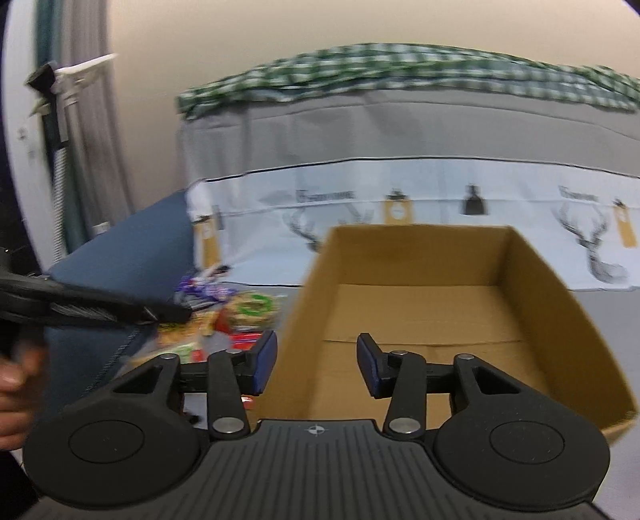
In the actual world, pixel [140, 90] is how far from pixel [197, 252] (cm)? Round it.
72 cm
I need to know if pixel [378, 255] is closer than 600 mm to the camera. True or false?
true
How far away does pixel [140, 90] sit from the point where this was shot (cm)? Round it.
77 cm
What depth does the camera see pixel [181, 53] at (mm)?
704 mm
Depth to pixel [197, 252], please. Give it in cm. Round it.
59 cm
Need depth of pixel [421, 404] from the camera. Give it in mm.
65 mm
